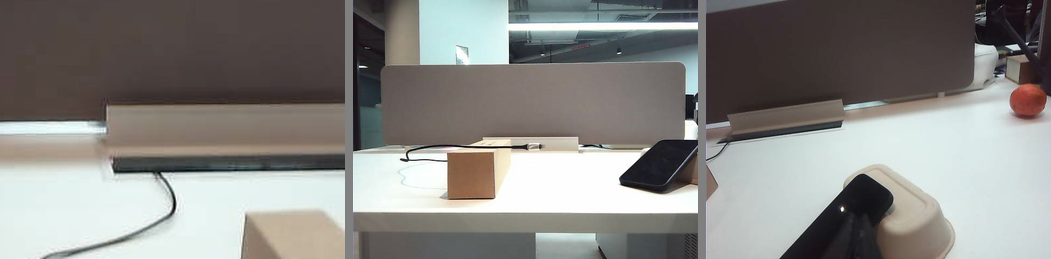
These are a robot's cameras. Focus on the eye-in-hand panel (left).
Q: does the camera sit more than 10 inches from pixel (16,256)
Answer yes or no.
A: yes
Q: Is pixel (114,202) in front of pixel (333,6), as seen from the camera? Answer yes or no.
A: yes
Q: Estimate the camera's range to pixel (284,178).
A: I'd say 29.8 inches.
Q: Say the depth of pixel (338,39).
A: Maybe 34.1 inches.
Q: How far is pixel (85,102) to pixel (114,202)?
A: Estimated: 8.5 inches.
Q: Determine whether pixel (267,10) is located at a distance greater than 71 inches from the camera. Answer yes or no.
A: no
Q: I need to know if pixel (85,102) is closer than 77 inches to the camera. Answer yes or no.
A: yes
